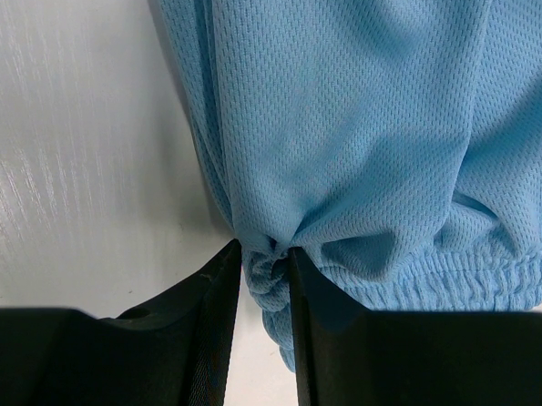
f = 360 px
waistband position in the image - (x=434, y=278)
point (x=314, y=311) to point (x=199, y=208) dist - 7.5 centimeters
